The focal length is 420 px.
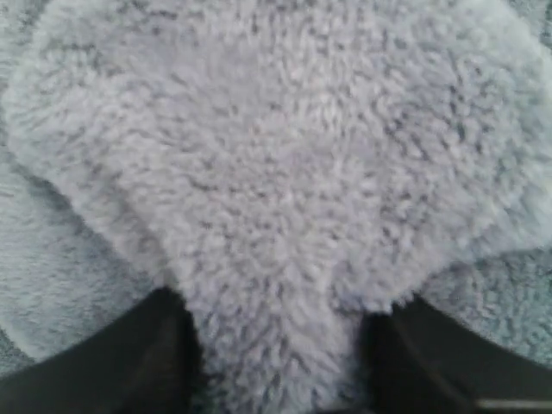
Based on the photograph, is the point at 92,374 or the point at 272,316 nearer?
the point at 92,374

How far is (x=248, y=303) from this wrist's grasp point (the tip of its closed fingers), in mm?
36

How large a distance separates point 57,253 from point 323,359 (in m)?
0.07

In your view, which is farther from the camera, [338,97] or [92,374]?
[338,97]

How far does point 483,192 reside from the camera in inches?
3.37

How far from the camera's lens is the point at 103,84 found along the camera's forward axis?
8.8 centimetres

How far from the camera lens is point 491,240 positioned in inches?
3.45

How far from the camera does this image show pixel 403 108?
0.09m

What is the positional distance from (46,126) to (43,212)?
0.075 feet

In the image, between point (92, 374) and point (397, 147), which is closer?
point (92, 374)

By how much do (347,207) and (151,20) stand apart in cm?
5.5

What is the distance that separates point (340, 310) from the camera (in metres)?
0.09

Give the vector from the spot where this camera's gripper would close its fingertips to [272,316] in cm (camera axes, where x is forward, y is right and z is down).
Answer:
(-3.5, -0.2, -0.6)

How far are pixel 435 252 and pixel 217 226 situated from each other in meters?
0.04

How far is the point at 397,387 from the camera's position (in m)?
0.07

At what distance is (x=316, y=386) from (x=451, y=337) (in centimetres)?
2.9

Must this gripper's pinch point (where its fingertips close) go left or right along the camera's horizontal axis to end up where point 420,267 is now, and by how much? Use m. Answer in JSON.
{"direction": "right", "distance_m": 0.028}

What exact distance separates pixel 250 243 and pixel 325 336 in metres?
0.02

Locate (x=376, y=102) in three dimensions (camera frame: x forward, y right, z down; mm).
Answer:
(86, 21, -17)

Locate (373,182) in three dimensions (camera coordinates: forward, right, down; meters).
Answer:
(0.087, 0.020, -0.001)

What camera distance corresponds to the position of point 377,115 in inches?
3.38

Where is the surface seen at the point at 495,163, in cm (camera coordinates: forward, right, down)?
(8.5, 4.4, -0.5)

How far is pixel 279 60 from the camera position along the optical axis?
3.39 inches

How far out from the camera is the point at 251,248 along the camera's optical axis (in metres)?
0.09
